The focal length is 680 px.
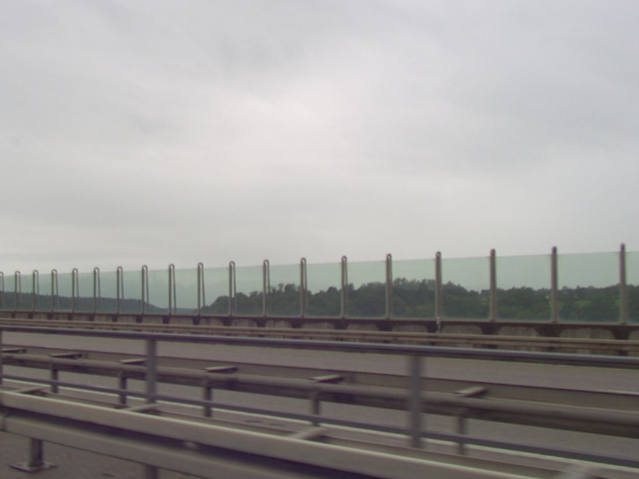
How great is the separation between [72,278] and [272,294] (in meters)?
14.4

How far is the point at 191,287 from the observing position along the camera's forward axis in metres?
33.3

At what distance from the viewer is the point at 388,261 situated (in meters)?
27.6

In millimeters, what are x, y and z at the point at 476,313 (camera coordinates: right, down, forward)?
(5496, 2625, 25580)

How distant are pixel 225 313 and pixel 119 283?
7.79 metres

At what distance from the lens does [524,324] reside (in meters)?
24.7

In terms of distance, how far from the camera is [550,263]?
24.4 meters

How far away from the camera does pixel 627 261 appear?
76.6 ft

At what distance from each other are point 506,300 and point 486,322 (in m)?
1.04

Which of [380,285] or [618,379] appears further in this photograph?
[380,285]

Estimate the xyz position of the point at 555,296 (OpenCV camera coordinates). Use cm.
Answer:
(768, 188, 2426)

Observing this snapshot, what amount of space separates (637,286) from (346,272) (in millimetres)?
10189

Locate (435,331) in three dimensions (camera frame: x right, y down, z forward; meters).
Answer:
(4.18, 3.32, 26.16)

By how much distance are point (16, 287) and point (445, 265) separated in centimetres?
2820

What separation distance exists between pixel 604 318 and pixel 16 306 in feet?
109

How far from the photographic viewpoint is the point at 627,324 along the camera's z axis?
23.1 meters

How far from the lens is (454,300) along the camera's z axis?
26.1m

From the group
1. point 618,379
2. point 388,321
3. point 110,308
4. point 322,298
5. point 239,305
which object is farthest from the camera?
point 110,308

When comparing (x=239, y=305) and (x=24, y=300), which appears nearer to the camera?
(x=239, y=305)

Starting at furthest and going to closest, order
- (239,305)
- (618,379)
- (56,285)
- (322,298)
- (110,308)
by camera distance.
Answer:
1. (56,285)
2. (110,308)
3. (239,305)
4. (322,298)
5. (618,379)

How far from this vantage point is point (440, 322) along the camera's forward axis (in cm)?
2615

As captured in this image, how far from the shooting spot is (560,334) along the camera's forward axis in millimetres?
23924

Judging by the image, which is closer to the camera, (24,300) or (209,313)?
(209,313)
